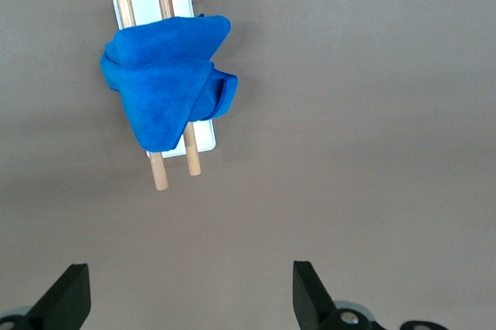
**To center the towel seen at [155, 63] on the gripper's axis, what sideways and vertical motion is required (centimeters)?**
Shift 5 centimeters to the left and 12 centimeters up.

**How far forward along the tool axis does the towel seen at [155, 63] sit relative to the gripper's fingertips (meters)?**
Around 0.21 meters to go.

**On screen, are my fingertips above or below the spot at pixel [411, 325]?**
In the photo, the fingertips are above the spot at pixel [411, 325].

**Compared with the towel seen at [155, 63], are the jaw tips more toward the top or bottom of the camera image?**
The jaw tips are closer to the bottom edge than the towel seen at [155, 63].

